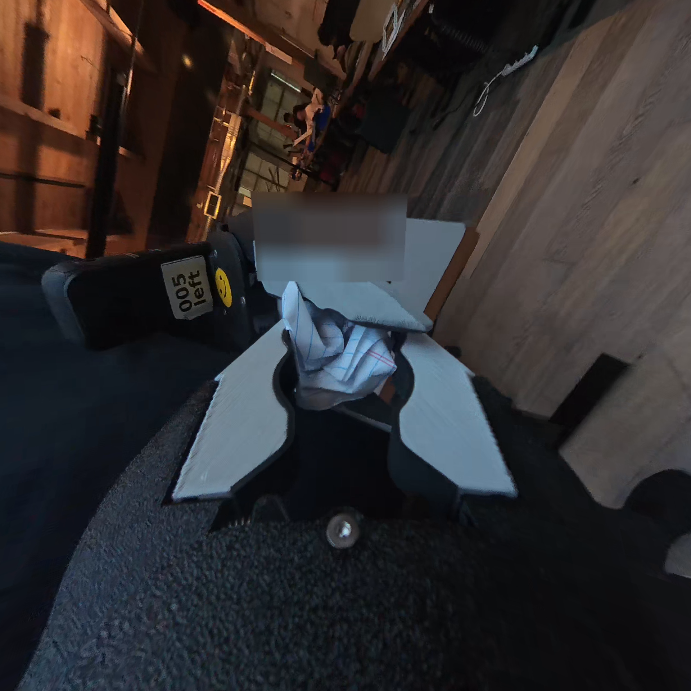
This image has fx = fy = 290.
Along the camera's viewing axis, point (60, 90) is 3.1 m out.
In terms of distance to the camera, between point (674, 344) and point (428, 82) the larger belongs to point (428, 82).
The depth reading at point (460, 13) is 1.6 m.
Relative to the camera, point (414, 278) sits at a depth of 0.6 m.
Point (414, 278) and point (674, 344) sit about 0.7 m from each other.
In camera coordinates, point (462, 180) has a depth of 1.9 m.
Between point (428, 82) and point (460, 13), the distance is 1.7 m.
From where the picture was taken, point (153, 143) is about 4.7 m away.
